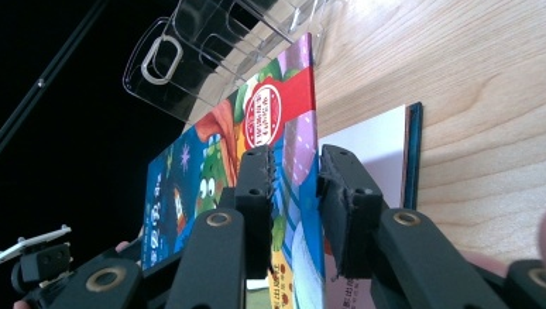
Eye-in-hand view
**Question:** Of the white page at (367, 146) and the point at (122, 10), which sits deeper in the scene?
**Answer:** The point at (122, 10)

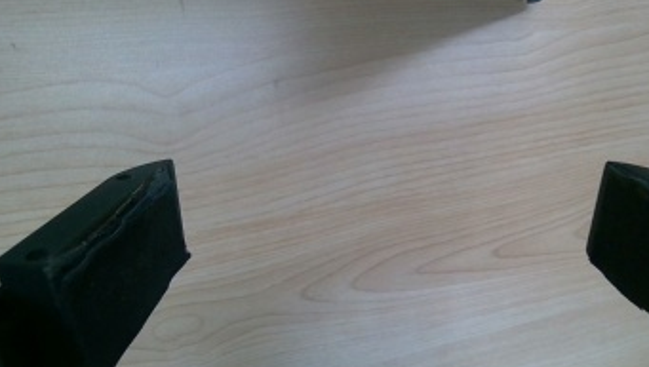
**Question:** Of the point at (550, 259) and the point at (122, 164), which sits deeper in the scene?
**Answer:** The point at (550, 259)

